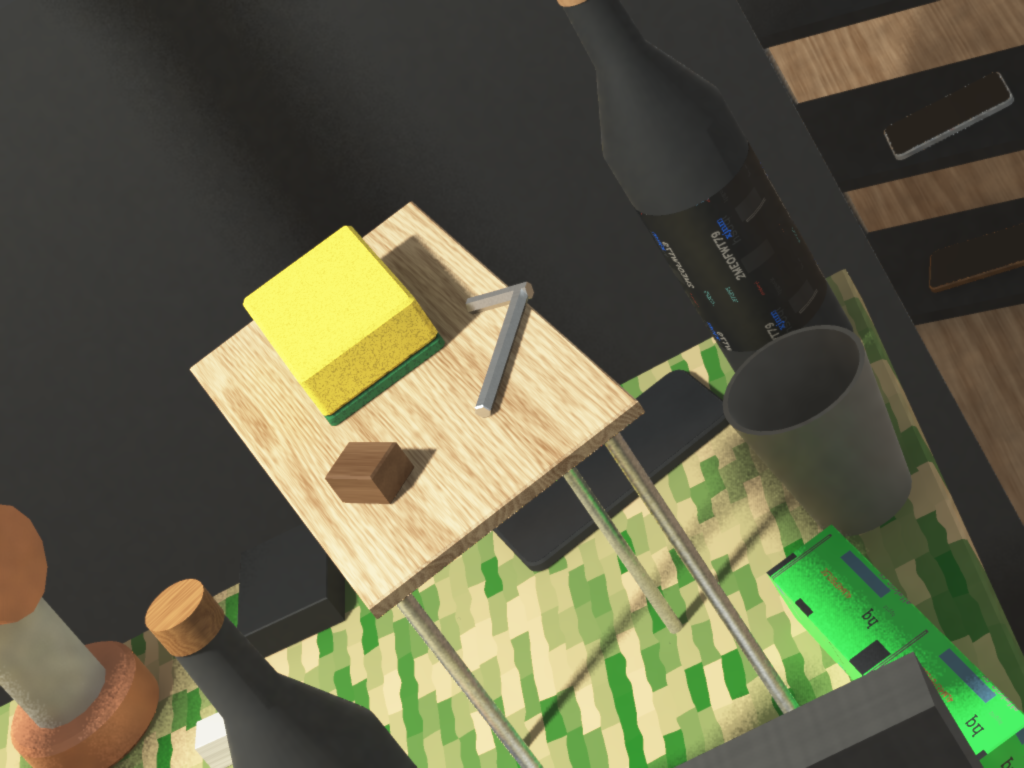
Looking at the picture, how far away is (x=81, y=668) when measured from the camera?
5.029 ft

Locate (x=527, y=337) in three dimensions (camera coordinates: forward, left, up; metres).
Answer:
(1.086, -0.007, 0.021)

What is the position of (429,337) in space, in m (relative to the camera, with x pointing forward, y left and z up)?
(1.109, 0.037, 0.021)

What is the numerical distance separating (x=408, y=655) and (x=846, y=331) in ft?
1.120

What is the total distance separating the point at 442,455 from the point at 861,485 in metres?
0.351

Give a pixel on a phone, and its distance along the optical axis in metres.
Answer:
[654, 444], 1.490 metres

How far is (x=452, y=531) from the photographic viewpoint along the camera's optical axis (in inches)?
39.64

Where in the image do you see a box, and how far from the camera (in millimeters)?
[288,591], 1543 millimeters

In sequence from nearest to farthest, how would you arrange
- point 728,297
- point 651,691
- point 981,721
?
point 981,721, point 651,691, point 728,297

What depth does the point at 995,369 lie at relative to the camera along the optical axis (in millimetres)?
2741

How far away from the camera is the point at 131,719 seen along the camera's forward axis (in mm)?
1536

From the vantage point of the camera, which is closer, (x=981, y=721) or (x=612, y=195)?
(x=981, y=721)

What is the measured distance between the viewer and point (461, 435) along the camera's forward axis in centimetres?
105.5

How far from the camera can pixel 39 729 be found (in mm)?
1546

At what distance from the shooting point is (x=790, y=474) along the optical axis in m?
1.322

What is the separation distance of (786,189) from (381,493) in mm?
912

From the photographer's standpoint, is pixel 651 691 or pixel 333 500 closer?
pixel 333 500

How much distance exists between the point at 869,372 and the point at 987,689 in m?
0.213

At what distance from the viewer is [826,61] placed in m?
3.407
